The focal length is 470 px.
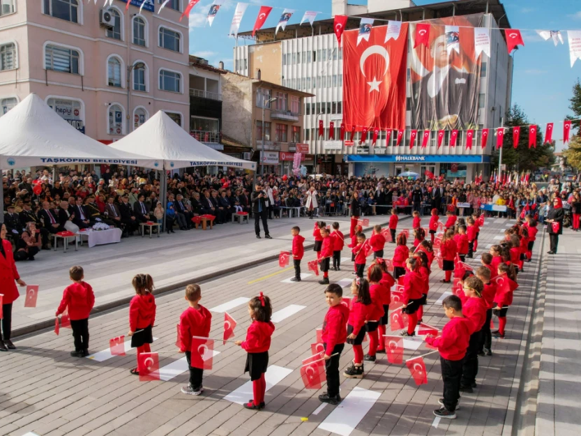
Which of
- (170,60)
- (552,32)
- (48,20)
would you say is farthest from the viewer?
(170,60)

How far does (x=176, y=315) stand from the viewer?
8384mm

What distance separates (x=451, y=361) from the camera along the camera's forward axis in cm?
523

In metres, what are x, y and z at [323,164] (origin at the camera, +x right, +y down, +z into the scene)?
(4.49, -7.40, 65.75)

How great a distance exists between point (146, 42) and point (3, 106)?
409 inches

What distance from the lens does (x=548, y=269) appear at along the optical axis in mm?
13733

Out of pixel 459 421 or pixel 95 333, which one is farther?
pixel 95 333

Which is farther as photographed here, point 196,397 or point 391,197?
point 391,197

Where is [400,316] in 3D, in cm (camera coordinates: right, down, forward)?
(161, 145, 705)

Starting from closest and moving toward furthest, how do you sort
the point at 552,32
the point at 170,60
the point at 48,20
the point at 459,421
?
the point at 459,421 → the point at 552,32 → the point at 48,20 → the point at 170,60

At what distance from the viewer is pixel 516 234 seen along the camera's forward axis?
39.2 feet

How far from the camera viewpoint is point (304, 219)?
24.2 meters

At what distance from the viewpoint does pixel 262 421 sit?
16.5 feet

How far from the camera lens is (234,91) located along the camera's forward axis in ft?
156

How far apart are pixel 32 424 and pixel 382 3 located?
6507 cm

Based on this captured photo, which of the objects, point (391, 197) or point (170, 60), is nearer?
point (391, 197)

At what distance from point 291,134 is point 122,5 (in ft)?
90.1

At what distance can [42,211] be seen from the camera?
1351cm

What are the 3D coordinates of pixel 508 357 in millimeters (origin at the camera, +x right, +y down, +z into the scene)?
(3241, 2090, 7272)

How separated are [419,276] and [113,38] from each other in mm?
29228

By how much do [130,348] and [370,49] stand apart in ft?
117

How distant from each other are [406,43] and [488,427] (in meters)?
35.6

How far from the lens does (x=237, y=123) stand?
48368 millimetres
